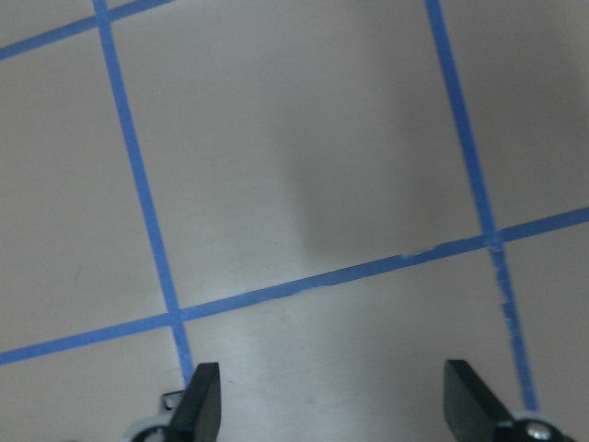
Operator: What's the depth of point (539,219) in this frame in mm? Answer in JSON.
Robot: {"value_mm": 300}
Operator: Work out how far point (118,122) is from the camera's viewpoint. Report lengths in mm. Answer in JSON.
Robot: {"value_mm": 328}
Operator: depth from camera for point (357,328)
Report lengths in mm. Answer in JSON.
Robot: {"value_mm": 312}
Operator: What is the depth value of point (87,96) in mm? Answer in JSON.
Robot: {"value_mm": 330}
